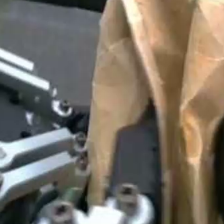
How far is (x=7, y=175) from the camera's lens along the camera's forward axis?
0.414ft

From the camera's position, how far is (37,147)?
0.459 ft

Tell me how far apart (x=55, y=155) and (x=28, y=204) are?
0.02 metres

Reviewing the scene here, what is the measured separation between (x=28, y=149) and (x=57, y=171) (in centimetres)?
1.4

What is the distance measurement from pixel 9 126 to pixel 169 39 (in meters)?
0.08

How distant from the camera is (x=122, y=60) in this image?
0.13m

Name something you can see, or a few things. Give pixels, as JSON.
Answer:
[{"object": "creased brown paper", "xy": [175, 106]}]

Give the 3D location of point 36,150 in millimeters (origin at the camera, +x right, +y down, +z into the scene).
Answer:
(-30, 12, 140)

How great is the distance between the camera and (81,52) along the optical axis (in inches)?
24.08

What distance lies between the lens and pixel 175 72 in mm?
114

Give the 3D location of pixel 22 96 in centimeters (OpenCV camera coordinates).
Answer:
(-4.4, -0.6, 17.0)

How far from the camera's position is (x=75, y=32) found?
1.940 ft

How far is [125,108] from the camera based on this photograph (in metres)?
0.13

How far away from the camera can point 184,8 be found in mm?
112
